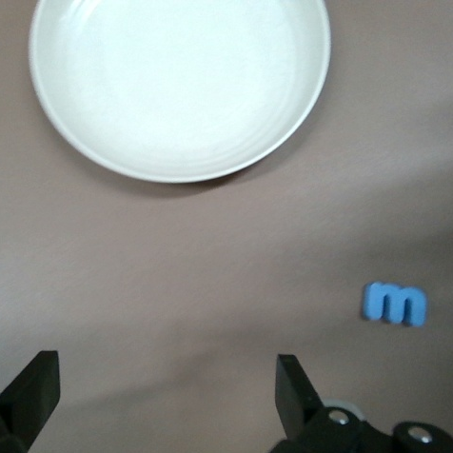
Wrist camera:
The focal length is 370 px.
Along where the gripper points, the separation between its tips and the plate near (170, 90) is 0.115 meters.
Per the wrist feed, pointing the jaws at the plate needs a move up.
